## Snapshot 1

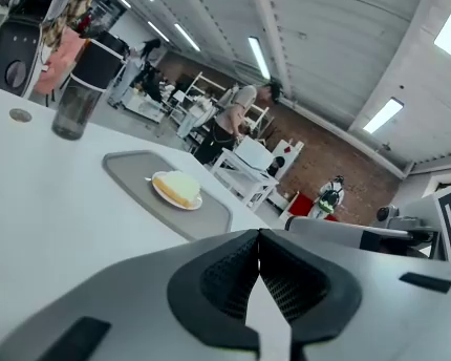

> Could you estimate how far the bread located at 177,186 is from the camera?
0.43 m
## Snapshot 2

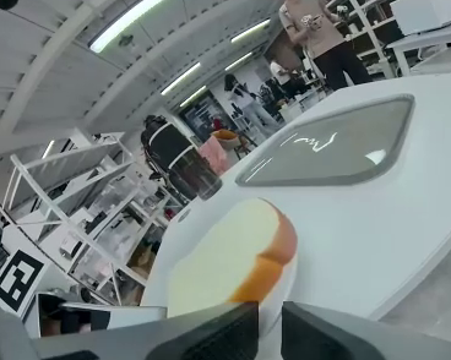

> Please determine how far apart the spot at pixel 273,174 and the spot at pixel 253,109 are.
3.65 m
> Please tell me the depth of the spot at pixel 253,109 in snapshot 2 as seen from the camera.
3.68 m
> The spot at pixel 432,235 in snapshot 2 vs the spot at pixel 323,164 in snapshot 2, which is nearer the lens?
the spot at pixel 432,235 in snapshot 2
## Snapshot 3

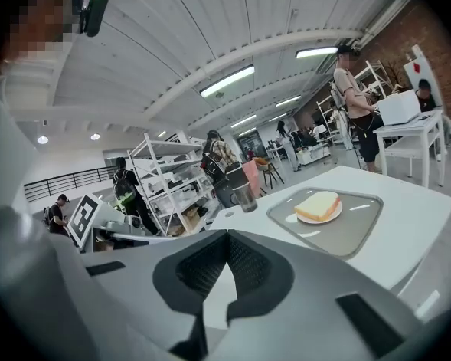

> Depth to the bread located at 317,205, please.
0.30 m
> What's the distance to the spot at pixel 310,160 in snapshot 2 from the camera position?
0.29 m
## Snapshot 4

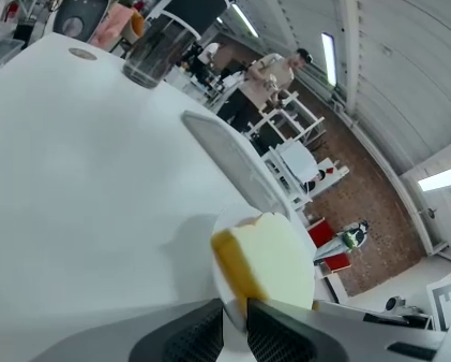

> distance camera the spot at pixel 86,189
0.10 m
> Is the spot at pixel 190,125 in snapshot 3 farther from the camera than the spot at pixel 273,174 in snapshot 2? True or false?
true
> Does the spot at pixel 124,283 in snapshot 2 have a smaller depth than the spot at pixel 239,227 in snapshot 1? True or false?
false
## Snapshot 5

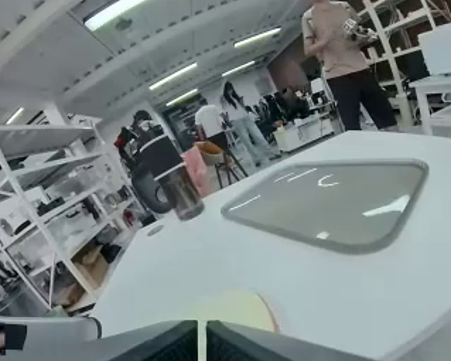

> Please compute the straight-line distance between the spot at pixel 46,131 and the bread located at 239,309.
2.67 m
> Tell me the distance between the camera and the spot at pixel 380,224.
0.23 m
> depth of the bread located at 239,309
0.18 m
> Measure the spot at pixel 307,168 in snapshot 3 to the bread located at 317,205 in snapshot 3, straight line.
3.37 m
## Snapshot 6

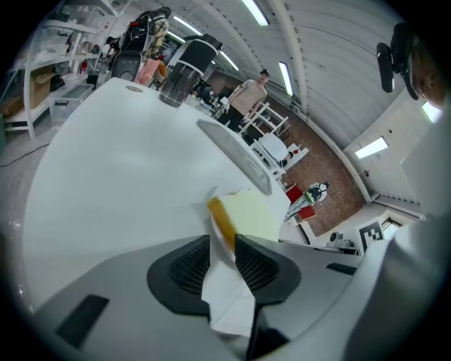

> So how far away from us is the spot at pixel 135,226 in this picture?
0.07 m
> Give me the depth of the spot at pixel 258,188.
0.32 m
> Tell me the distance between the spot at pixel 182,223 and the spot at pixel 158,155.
0.11 m
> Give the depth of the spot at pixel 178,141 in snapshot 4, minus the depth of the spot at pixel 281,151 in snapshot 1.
-3.13 m
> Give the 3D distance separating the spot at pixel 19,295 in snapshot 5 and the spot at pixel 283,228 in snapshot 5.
4.74 m
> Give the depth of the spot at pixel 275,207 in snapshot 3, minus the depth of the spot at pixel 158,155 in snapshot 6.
0.34 m
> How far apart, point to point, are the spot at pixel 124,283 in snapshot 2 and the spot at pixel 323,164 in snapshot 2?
3.06 m
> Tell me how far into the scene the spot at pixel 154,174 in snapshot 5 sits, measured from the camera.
0.53 m
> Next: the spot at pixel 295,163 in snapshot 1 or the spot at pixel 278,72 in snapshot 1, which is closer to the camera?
the spot at pixel 278,72 in snapshot 1
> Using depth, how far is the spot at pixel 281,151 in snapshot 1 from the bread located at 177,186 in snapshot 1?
3.34 m
